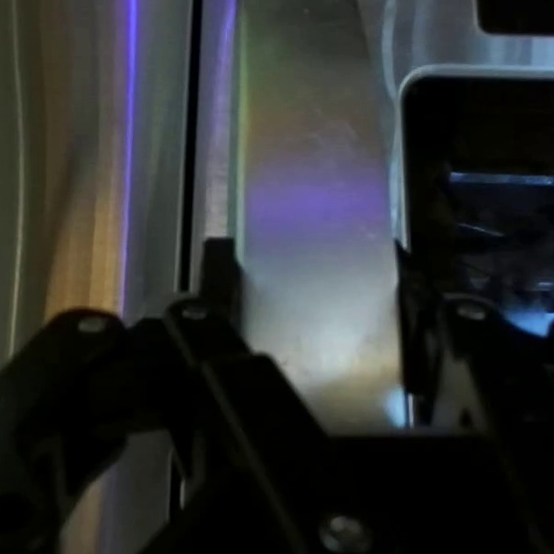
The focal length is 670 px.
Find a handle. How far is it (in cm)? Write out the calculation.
Location: (314, 170)
Edges: (228, 198), (388, 188)
Span in pixels = √((388 - 228)² + (198 - 188)²) = 160 px
Actual span ≈ 3.9 cm
Distance = focal length · actual span / span in pixels = 670 · 3.9 / 160 = 16.3 cm
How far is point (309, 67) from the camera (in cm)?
18.4
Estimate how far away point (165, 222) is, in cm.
19.5
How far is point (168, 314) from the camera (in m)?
0.125
